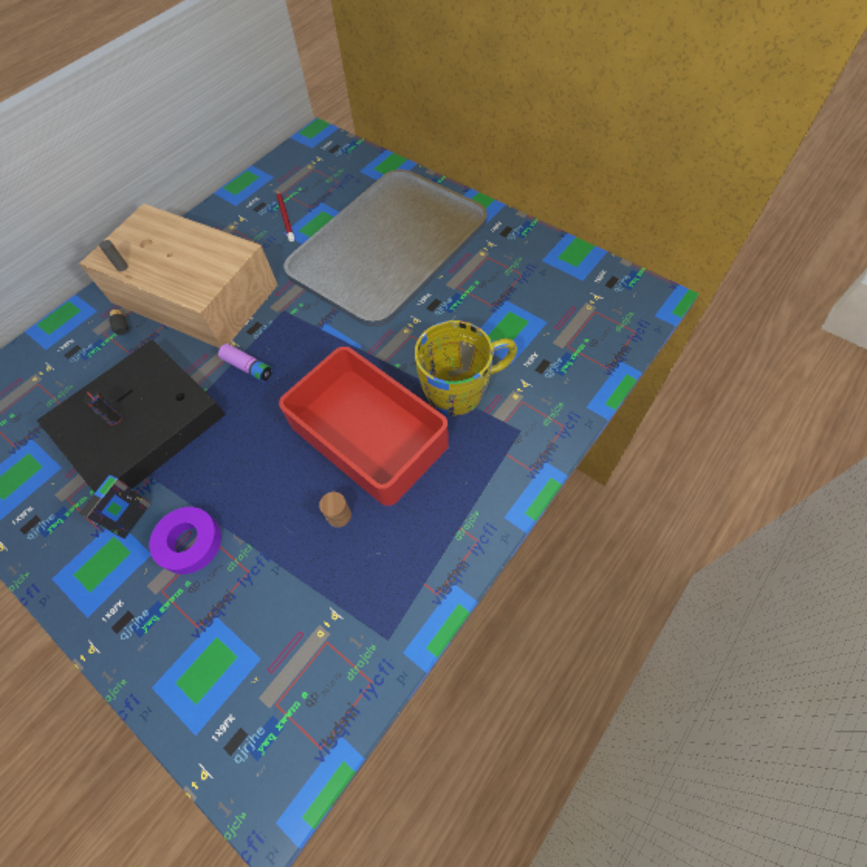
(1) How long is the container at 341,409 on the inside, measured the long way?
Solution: 6in
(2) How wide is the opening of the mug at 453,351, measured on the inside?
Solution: 3in
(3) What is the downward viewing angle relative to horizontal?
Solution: 61°
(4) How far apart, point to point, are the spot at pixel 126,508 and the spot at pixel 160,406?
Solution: 5in
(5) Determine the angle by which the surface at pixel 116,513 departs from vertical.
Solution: 0°
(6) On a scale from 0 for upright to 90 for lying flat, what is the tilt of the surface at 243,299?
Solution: 0°
